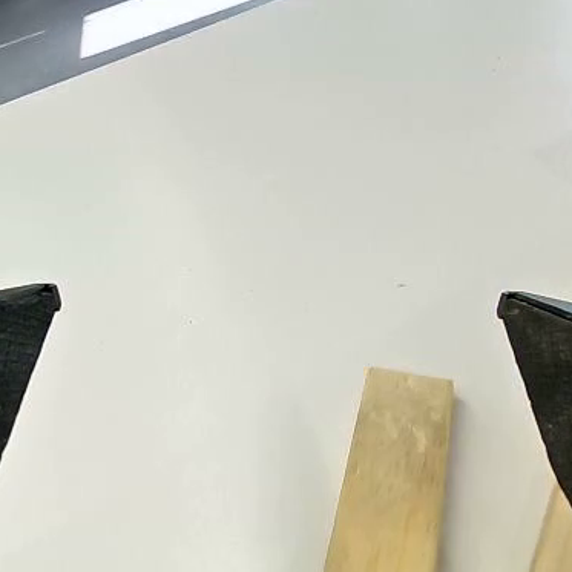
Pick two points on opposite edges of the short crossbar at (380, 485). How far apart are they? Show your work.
Actual size ~ 2.6 cm
Endpoints: (342, 481), (444, 494)
Apparent size = sqrt((444 - 342)**2 + (494 - 481)**2) = 103 px
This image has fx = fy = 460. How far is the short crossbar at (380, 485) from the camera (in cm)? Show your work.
Depth = focal length * actual size / apparent size = 460 * 2.6 / 103 = 11.6 cm
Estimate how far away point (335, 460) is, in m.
0.138
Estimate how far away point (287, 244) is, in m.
0.204
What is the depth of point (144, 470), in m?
0.154
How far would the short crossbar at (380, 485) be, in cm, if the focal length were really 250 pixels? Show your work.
Depth = focal length * actual size / apparent size = 250 * 2.6 / 103 = 6.3 cm
